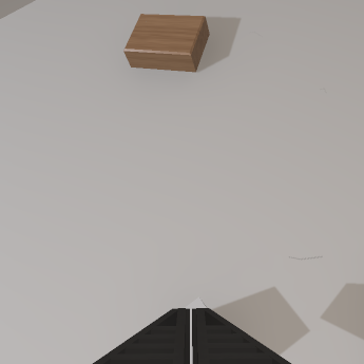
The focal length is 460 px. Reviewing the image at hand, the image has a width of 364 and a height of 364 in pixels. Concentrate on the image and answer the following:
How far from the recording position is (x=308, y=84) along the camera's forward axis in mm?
238

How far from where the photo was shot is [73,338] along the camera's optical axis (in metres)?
0.20

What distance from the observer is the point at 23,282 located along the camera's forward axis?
0.22 meters

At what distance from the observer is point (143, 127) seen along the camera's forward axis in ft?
0.82

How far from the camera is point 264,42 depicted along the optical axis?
0.26 metres

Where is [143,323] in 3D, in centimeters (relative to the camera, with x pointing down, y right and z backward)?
(6.0, -1.6, -19.8)

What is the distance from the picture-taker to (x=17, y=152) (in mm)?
262

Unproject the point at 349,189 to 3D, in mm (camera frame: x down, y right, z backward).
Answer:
(3, 76, -205)

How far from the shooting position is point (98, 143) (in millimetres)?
251

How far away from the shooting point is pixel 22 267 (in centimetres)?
22.5

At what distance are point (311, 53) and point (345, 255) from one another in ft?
0.38

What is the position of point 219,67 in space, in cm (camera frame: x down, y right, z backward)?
(-6.6, 2.1, -25.8)

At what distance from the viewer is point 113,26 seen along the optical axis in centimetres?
29.6
